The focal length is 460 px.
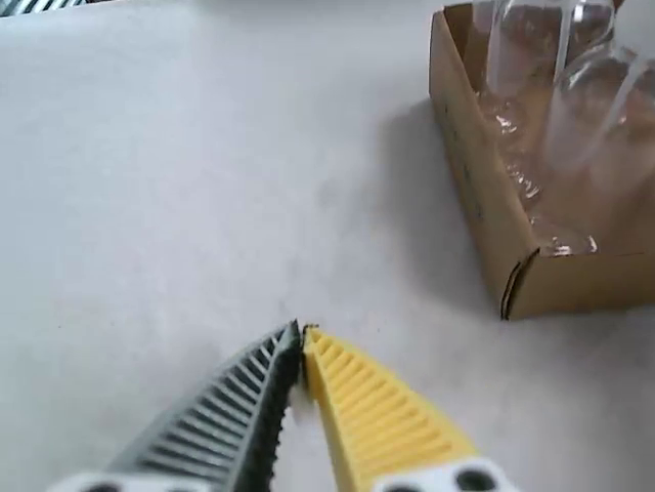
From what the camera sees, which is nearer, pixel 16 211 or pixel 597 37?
pixel 597 37

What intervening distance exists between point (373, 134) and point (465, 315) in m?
0.124

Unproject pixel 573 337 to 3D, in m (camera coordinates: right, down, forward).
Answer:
(0.099, 0.036, 0.187)

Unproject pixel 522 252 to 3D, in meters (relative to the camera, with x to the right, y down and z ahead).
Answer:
(0.065, 0.002, 0.155)

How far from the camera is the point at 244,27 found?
13.91 inches

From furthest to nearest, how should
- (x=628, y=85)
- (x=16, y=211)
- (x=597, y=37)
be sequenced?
(x=16, y=211)
(x=597, y=37)
(x=628, y=85)

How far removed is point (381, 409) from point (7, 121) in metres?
0.339

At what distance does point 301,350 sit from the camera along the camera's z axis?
0.124 metres

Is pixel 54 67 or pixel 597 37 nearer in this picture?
pixel 597 37

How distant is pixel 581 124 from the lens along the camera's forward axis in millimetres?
154

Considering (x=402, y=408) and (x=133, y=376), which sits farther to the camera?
(x=133, y=376)

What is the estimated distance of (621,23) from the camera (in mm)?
126

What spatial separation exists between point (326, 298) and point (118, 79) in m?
0.239

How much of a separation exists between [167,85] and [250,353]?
26.4 centimetres

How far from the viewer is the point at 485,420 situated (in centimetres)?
17.3

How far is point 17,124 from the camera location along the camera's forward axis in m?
0.313

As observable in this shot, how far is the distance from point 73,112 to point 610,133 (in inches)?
12.44

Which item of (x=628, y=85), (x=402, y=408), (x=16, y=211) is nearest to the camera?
(x=402, y=408)

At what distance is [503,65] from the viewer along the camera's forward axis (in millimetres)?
192

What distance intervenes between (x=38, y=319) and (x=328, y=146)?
17.4cm

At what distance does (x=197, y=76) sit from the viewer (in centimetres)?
32.2

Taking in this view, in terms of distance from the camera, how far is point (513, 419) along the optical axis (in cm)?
17.2

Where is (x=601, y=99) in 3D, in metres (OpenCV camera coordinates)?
(0.085, -0.046, 0.145)
